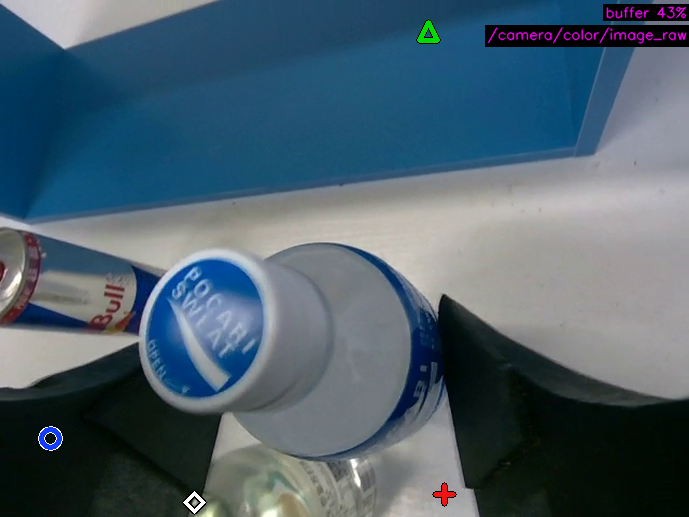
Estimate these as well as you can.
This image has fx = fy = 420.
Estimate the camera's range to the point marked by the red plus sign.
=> roughly 23.8 centimetres
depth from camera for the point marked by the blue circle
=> roughly 5.9 centimetres
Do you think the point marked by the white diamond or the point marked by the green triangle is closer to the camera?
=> the point marked by the white diamond
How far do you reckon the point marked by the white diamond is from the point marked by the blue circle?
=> roughly 6.3 centimetres
